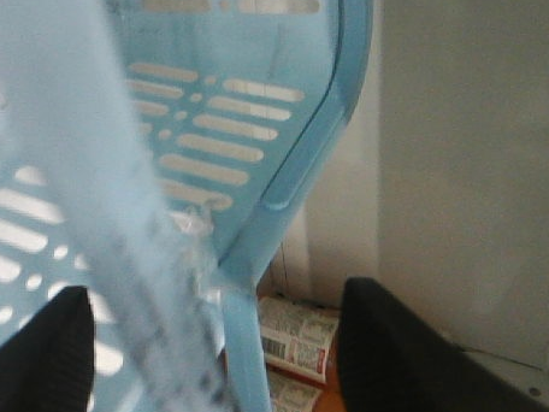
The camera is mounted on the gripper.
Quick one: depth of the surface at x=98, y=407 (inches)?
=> Roughly 7.6 in.
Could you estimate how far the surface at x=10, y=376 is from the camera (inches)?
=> Roughly 3.2 in.
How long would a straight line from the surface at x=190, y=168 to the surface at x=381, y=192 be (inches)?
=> Roughly 12.2 in.
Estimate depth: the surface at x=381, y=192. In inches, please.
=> Roughly 21.8 in.
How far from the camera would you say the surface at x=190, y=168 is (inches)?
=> Roughly 10.8 in.
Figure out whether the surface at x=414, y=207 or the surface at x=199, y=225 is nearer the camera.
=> The surface at x=199, y=225.
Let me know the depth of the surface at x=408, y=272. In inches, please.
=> Roughly 23.7 in.
